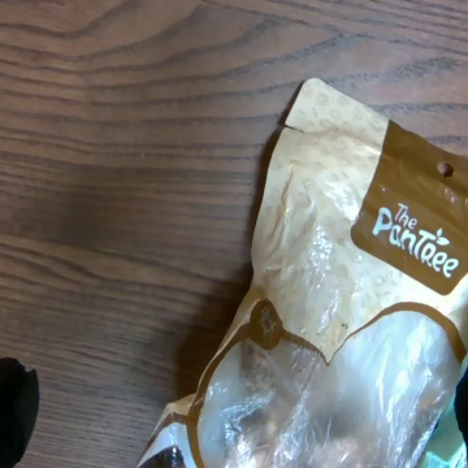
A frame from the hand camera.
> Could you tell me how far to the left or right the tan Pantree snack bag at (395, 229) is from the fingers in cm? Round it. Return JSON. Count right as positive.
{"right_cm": 7}
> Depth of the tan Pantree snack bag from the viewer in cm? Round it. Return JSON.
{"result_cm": 18}
